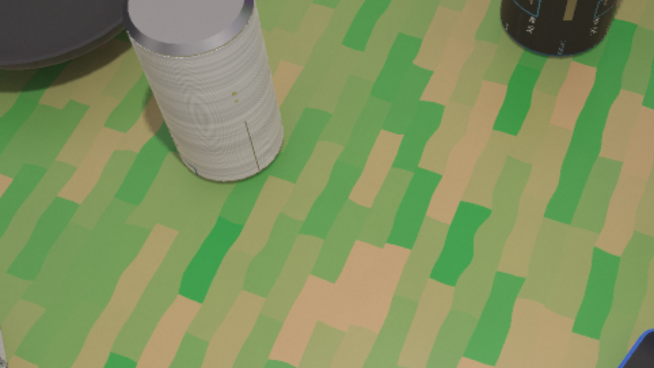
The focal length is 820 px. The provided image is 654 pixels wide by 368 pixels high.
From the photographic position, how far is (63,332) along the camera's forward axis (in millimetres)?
464

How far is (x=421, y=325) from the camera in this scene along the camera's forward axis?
448 mm

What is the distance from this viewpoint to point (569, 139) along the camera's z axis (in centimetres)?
50.4

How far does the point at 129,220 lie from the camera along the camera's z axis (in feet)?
1.64

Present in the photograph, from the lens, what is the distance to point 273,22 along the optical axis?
0.57 m

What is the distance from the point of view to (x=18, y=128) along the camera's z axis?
0.54m

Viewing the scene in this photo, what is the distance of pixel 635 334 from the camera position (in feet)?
1.42

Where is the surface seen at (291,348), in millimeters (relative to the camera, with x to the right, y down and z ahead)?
(-19, 90, 447)

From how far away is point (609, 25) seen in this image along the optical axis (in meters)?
0.54

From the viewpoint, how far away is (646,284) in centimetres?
44.9
